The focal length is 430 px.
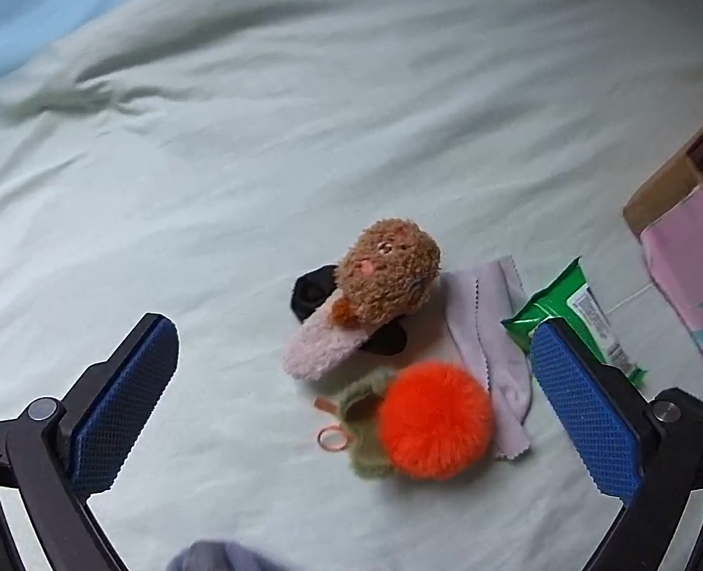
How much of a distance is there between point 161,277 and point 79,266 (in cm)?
8.5

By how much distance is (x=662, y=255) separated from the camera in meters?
0.274

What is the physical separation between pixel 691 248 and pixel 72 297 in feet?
1.600

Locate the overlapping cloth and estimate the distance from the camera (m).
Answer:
(489, 351), 0.285 m

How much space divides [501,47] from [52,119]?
475mm

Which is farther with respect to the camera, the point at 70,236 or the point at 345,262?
the point at 70,236

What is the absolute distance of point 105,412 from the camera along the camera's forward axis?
7.9cm

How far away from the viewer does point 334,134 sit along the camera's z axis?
33.6 centimetres

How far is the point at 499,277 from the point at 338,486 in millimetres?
182

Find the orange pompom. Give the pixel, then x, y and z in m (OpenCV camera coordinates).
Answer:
(435, 421), at (0.047, 0.079, 0.234)

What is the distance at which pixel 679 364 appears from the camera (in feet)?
0.895

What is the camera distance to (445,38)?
353 millimetres

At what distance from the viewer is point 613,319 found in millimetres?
287

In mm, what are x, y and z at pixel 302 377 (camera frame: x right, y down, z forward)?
(-31, 60, 272)

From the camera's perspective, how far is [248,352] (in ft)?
0.974

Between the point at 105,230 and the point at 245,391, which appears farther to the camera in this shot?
the point at 105,230

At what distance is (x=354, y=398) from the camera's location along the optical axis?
246 millimetres

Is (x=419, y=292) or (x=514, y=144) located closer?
(x=419, y=292)

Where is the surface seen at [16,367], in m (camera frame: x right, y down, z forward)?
(-0.295, 0.091, 0.294)
